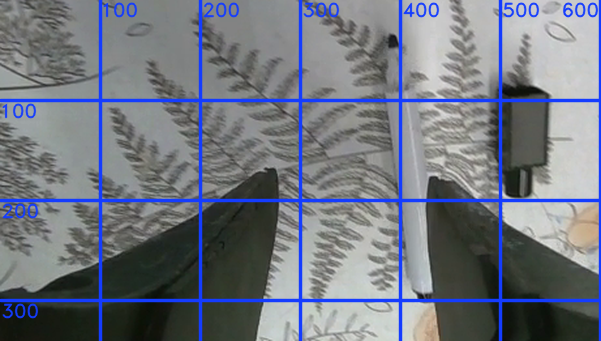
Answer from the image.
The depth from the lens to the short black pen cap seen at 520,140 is 16.6 cm.
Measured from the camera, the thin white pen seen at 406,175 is 17.4 cm away.
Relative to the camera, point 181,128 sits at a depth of 16.9 cm.
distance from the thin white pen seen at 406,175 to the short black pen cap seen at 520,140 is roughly 3.7 cm
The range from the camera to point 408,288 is 18.9 cm.
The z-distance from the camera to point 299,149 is 17.2 cm.
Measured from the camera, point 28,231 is 18.1 cm away.
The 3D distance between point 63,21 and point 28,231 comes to 6.6 cm.
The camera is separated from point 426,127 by 16.9 cm.
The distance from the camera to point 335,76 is 16.3 cm.
